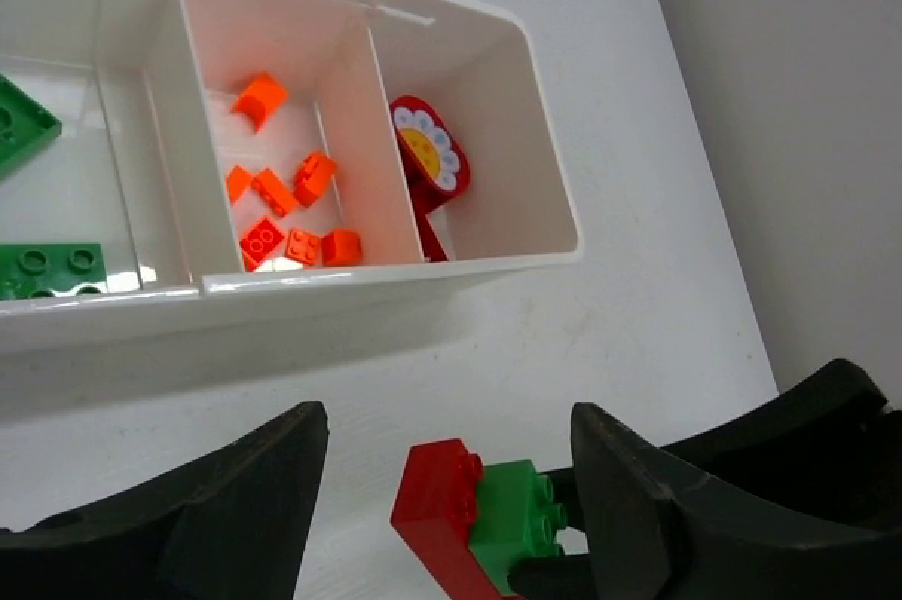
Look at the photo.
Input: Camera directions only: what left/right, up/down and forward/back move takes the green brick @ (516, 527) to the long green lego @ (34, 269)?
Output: 182mm left; 86mm up; 41mm forward
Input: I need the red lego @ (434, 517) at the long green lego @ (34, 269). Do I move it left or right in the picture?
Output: left
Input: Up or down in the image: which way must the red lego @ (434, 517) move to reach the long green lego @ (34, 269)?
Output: up
